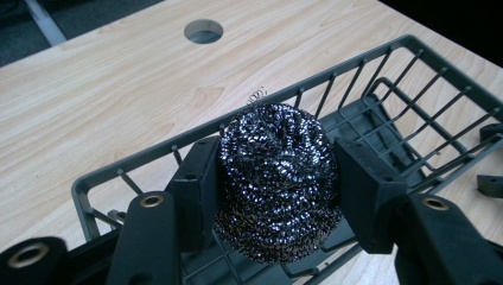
[request] How wide do my fingers need to spread to hold the steel wool scourer located at (275, 178)? No need to be exact. Say it as you would aloud.
[reply] four centimetres
[request] Estimate the actual length of the steel wool scourer located at (275, 178). No need to be exact. Say it as you would aloud.
[reply] six centimetres
